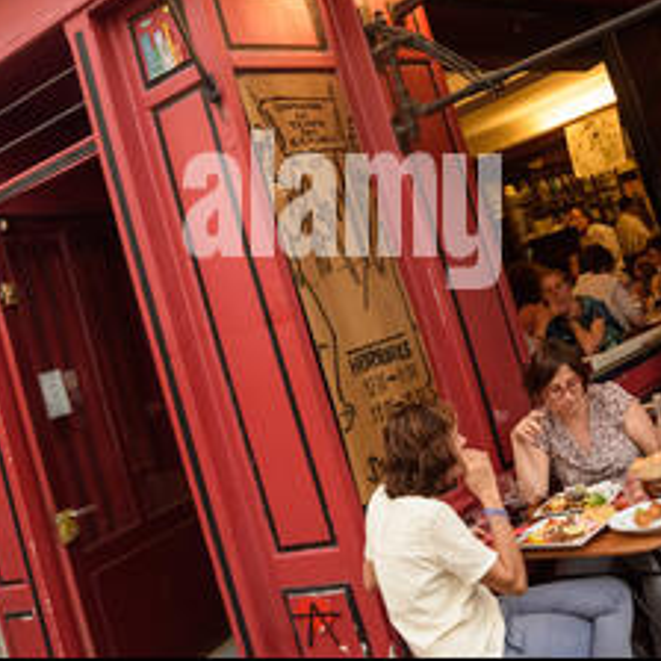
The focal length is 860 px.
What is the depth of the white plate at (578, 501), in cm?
364.3
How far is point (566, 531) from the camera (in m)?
3.34
